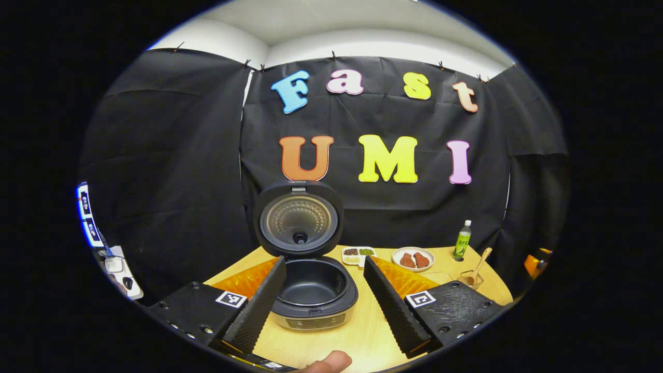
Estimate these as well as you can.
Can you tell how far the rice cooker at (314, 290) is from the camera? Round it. I'd estimate 39 cm.
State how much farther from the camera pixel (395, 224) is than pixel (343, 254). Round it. 20 cm.
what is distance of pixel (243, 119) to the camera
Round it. Maybe 89 cm.
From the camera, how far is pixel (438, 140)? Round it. Close to 80 cm.
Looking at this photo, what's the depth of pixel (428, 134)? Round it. Depth: 81 cm.
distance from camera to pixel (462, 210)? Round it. It's 80 cm away.
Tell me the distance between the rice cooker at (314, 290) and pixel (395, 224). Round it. ~68 cm
